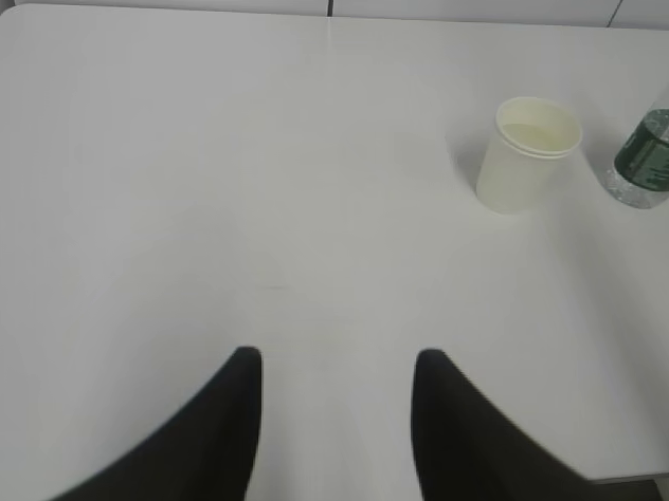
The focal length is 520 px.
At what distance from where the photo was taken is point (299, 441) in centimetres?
33.4

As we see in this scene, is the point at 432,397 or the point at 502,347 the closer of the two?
the point at 432,397

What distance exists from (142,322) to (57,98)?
10.96 inches

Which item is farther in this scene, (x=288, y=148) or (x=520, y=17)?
(x=520, y=17)

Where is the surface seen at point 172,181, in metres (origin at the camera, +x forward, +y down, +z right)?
(0.458, -0.061, -0.143)

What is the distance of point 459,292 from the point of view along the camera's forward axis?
1.365 ft

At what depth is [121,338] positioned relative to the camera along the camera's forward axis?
36.4 cm

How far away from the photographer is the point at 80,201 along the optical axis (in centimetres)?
43.5

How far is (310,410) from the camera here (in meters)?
0.347

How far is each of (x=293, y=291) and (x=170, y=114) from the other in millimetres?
238

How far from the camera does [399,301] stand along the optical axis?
40.5 cm

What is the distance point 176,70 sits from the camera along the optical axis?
557mm

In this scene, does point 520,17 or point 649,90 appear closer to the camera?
point 649,90

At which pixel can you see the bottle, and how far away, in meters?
[646,160], 0.460 meters

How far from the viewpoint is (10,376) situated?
341mm

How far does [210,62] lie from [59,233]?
0.861 feet

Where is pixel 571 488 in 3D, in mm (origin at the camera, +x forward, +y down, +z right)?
(71, 32, 31)

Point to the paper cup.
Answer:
[526, 153]

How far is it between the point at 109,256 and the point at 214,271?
0.081 m
